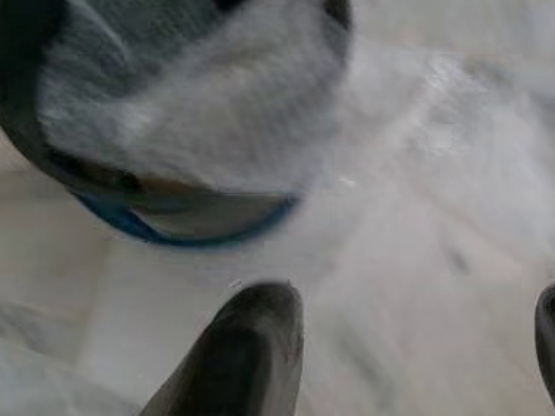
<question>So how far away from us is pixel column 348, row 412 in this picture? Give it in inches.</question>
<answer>Estimated at 25.5 inches.</answer>
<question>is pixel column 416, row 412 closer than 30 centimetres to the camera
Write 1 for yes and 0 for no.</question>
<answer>0</answer>
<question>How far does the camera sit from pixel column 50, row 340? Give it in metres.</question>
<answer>About 0.682 metres from the camera.</answer>
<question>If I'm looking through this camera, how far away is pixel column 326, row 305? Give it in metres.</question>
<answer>Pixel column 326, row 305 sits about 0.678 metres away.</answer>
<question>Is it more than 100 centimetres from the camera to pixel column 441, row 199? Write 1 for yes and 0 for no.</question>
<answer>0</answer>
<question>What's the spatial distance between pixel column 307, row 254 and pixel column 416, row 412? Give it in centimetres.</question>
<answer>Close to 22.0 centimetres.</answer>
